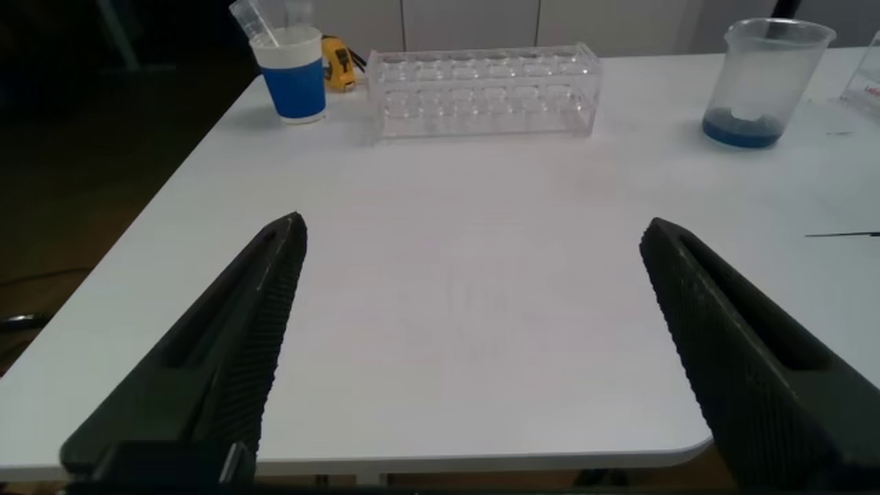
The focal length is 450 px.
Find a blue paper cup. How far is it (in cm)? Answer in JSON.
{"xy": [289, 62], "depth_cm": 47.5}
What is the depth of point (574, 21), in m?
1.217
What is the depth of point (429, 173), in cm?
42.9
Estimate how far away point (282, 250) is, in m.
0.099
